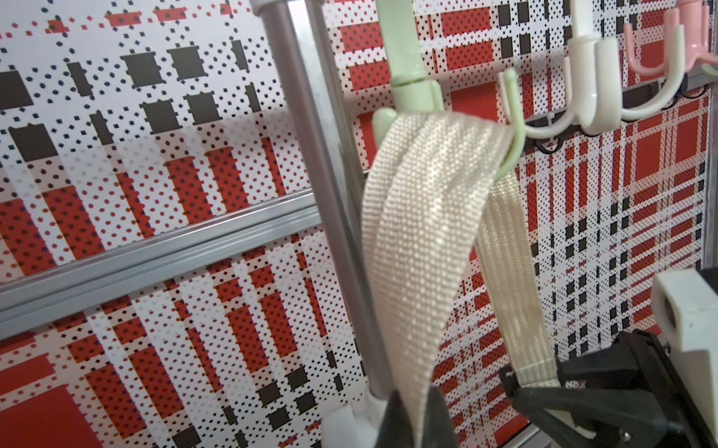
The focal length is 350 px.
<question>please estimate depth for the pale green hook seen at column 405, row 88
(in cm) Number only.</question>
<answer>13.1</answer>
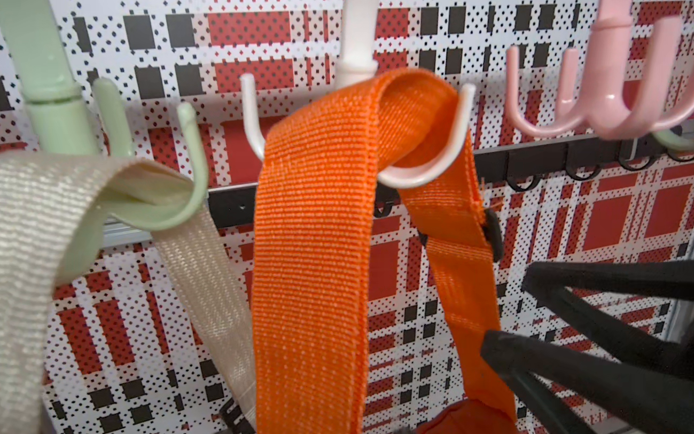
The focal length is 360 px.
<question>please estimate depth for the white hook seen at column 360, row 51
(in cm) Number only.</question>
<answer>12.5</answer>
